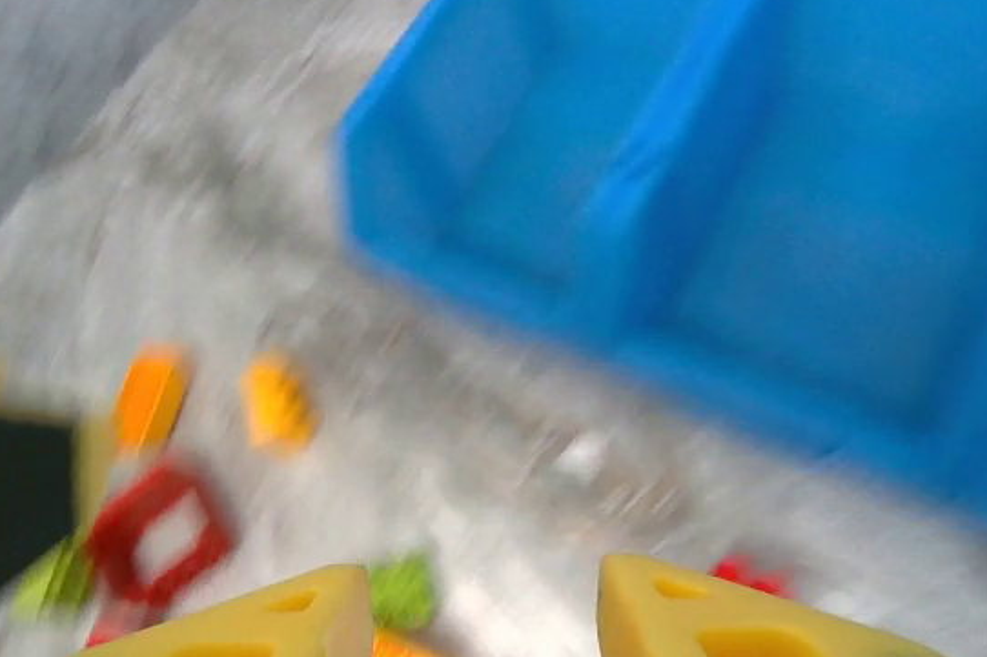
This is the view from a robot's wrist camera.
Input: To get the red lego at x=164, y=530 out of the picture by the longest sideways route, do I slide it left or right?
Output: right
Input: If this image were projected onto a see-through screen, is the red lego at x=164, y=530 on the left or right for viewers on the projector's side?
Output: left
